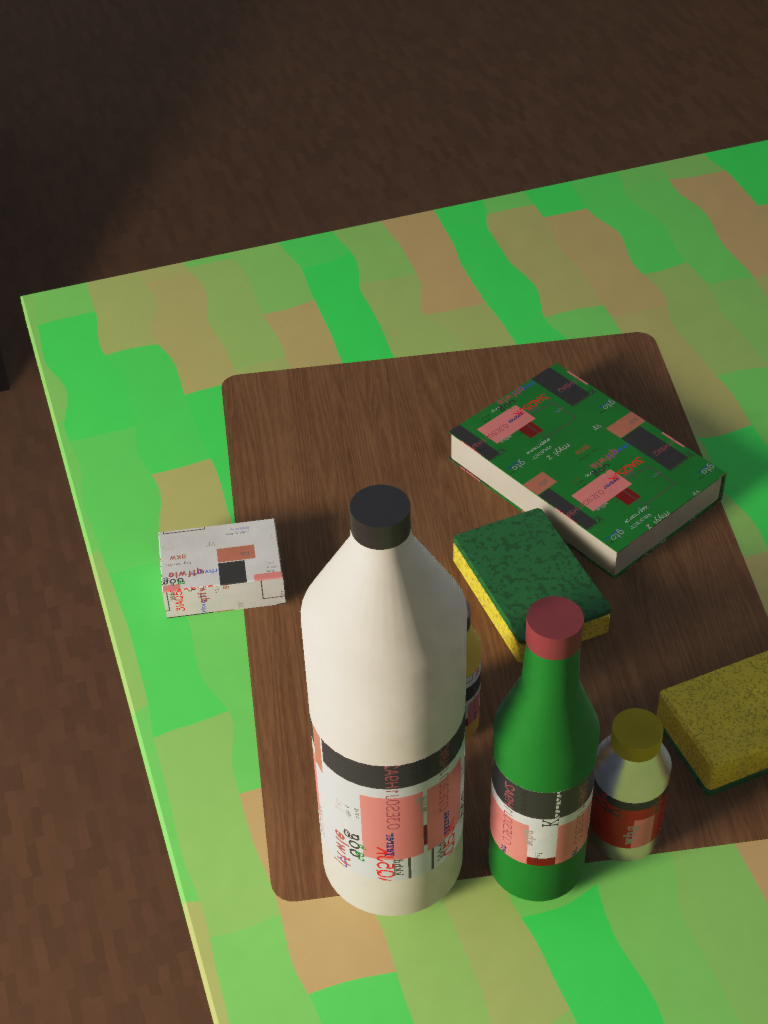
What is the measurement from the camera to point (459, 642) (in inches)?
32.86

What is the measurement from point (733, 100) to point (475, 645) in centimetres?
261.1

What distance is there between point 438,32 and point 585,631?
2725 mm

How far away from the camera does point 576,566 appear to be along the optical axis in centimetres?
114.5

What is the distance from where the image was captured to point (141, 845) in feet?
6.911

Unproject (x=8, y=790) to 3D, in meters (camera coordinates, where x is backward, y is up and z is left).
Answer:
(-2.173, -0.377, 0.509)

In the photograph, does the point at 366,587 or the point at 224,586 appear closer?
the point at 366,587

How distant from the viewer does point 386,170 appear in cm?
320.6

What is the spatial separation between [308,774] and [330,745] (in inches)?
7.23

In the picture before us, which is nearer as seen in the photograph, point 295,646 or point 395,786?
point 395,786

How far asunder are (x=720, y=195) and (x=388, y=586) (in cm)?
84.5

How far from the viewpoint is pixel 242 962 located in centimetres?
96.1

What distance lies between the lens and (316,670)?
0.842 meters

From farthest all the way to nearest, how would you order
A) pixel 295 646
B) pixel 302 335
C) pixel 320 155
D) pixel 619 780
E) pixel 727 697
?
1. pixel 320 155
2. pixel 302 335
3. pixel 295 646
4. pixel 727 697
5. pixel 619 780

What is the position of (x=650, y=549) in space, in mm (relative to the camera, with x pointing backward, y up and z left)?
(-1190, -28, -198)

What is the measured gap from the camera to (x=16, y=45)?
141.49 inches

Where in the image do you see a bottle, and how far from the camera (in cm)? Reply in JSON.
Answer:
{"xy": [630, 787], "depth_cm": 95.0}

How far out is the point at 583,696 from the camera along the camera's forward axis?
0.883 m

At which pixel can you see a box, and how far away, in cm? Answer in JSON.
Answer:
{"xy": [221, 568], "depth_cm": 114.9}
